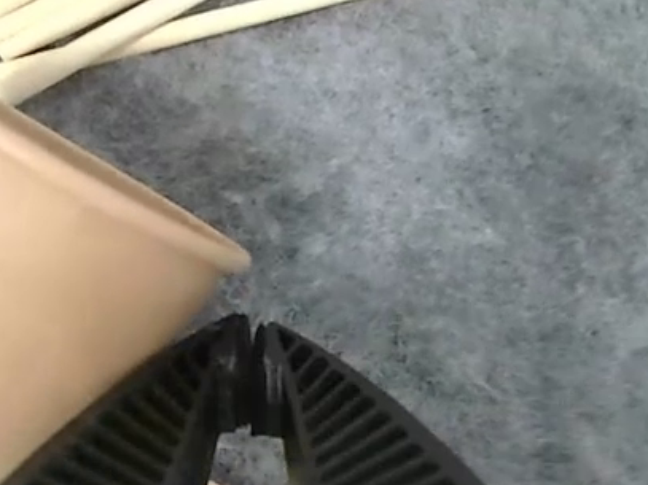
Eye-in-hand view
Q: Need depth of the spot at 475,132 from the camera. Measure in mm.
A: ~182 millimeters
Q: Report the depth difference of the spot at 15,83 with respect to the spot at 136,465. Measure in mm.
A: ~65 millimeters
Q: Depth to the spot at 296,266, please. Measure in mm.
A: ~167 millimeters
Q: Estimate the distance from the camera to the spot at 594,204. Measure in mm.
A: ~185 millimeters
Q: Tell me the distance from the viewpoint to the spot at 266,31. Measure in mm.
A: ~176 millimeters
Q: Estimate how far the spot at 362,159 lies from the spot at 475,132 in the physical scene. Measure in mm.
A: ~30 millimeters
